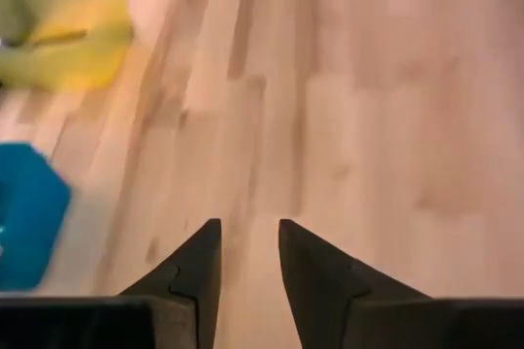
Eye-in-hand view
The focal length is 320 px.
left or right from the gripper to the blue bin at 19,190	Left.
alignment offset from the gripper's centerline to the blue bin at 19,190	17 centimeters left; 4 centimeters down.
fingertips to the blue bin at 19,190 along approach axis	14 centimeters.
